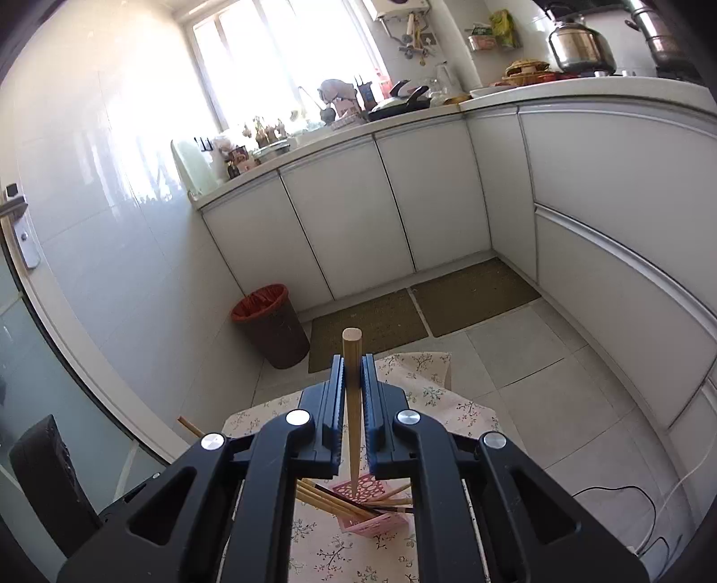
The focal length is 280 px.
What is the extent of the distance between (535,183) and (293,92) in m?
1.464

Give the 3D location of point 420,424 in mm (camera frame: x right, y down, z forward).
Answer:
(20, 38, 74)

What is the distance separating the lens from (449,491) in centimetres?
4.9

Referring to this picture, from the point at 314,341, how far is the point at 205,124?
1.419m

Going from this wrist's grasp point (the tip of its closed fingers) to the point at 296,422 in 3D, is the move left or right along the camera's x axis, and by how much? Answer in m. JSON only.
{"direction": "left", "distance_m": 0.018}

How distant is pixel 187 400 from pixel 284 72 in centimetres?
181.0

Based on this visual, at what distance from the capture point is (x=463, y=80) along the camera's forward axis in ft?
3.610

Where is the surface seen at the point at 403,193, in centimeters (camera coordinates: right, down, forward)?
(20.6, -42.5, 108.2)

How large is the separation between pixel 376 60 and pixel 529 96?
3.979 feet

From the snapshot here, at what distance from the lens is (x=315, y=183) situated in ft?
3.414

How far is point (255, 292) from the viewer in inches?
47.19

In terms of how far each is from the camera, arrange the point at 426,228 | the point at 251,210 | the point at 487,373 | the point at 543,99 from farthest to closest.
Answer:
1. the point at 426,228
2. the point at 251,210
3. the point at 487,373
4. the point at 543,99

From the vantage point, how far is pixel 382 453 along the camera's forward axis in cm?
7.0

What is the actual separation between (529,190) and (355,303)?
0.938 metres

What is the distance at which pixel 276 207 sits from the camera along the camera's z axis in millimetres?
1078

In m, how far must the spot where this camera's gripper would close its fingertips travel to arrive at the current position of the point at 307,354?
1.099

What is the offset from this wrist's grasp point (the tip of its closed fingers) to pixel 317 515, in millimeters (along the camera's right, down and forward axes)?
(-63, 337, 228)

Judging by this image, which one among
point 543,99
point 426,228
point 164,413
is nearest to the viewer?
point 543,99

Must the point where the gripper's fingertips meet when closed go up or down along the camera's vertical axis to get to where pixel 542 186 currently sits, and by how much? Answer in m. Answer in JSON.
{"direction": "up", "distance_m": 0.369}

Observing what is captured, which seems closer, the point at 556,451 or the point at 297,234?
the point at 556,451

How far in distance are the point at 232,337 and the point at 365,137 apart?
3.201ft

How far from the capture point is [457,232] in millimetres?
1184

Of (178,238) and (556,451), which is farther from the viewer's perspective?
(178,238)

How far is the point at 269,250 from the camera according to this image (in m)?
1.174

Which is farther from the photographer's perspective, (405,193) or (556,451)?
(405,193)

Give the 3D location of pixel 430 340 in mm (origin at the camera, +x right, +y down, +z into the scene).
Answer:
(288, 166, 1001)

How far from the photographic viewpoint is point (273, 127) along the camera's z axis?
55.48 inches
